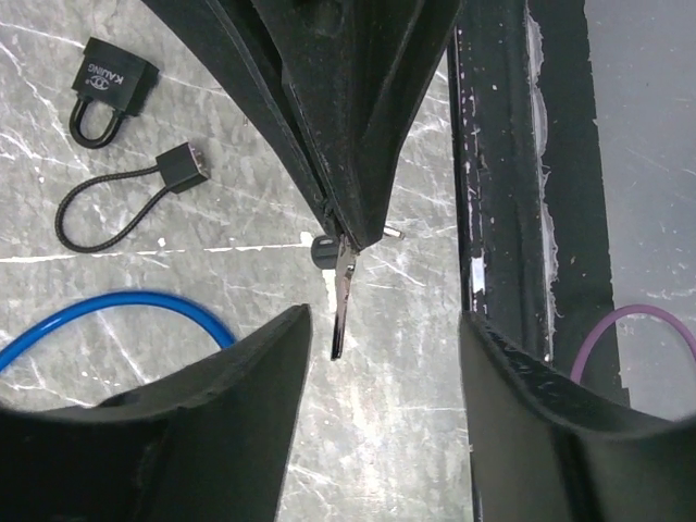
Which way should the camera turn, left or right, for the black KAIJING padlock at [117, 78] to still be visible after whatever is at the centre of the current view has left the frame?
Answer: Left.
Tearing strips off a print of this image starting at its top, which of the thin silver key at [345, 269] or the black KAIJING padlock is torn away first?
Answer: The black KAIJING padlock.
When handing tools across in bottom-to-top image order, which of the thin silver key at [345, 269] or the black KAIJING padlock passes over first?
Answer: The thin silver key.
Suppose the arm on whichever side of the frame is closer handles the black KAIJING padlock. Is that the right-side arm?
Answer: No.
